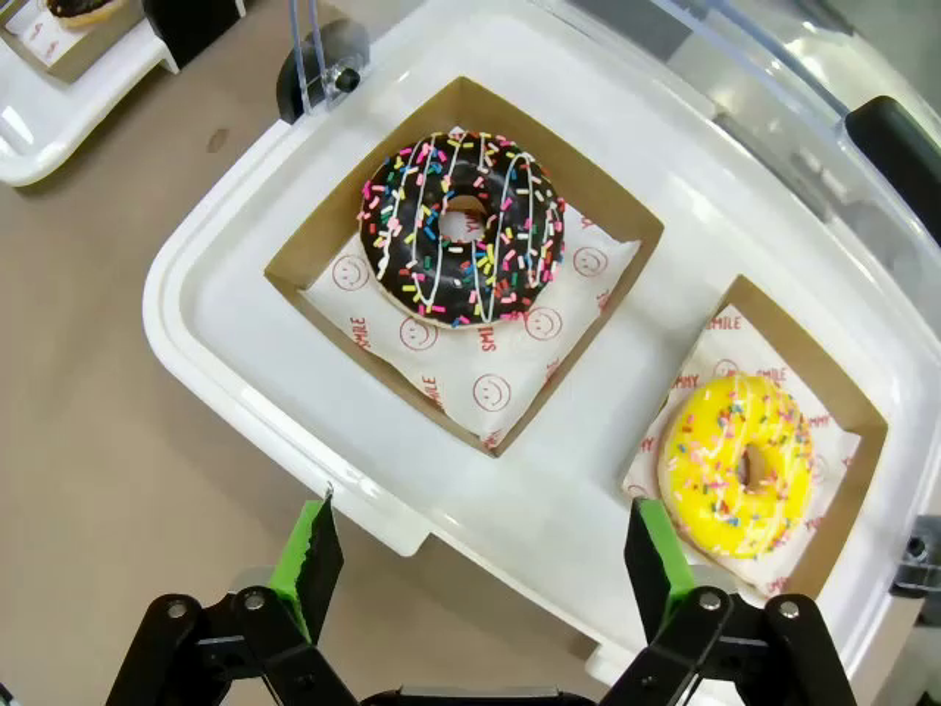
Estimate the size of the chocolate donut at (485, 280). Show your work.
True size ~ 9.0 cm
Edge pixels: (359, 230), (562, 230)
Size in the image = 562 - 359 = 203 px
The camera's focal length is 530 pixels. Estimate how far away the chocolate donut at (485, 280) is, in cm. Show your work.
Depth = focal length * true size / size in the image = 530 * 9.0 / 203 = 23.5 cm
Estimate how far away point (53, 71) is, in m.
0.22
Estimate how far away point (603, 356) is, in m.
0.26
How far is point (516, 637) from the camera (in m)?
0.24
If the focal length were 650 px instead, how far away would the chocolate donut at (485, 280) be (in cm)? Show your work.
Depth = focal length * true size / size in the image = 650 * 9.0 / 203 = 28.8 cm
